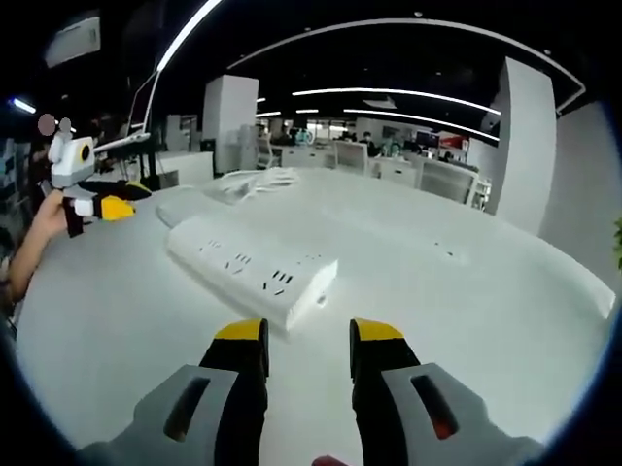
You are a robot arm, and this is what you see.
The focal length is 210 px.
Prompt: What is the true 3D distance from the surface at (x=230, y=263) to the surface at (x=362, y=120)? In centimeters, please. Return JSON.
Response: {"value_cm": 535.1}

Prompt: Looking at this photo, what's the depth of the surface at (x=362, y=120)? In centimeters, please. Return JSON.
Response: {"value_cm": 450.6}

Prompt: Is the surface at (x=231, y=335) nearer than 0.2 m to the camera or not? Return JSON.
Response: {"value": true}

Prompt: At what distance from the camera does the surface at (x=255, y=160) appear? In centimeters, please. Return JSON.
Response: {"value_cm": 360.0}

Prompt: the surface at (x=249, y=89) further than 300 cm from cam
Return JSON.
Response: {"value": true}

